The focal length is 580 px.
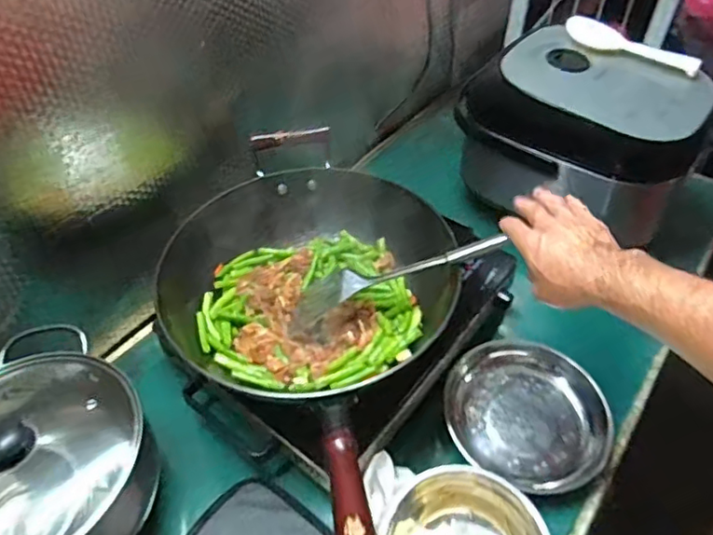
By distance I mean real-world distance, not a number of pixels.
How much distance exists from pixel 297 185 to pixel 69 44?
329 millimetres

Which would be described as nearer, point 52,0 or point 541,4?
point 52,0

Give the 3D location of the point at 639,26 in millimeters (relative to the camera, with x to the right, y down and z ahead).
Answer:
(561, -478, 1093)

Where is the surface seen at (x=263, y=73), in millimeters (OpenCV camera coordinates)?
(-133, -281, 818)

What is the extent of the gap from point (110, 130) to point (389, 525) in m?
0.51

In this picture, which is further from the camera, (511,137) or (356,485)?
(511,137)

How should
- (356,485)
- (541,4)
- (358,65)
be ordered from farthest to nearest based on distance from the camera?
(541,4) → (358,65) → (356,485)

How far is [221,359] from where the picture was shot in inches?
26.56

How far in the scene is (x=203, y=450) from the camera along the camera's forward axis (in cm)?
77.0

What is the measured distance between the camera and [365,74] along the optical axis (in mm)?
1016

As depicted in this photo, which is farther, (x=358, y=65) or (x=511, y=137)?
(x=358, y=65)

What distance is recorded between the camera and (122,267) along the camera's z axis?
753 mm

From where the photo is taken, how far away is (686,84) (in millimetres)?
814

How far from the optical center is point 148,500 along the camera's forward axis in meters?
0.64

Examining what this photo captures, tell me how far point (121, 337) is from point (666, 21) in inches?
43.17

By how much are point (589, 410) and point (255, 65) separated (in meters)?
0.62

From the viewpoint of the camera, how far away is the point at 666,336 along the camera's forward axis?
1.383 feet

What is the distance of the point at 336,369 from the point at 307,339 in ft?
0.21

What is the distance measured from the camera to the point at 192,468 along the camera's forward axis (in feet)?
2.49

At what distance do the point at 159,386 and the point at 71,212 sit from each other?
24.3 cm

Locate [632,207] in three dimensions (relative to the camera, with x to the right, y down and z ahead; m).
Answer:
(0.382, -0.085, 0.789)

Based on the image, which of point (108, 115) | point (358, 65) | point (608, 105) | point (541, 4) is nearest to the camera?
point (108, 115)

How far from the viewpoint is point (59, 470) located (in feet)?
2.10
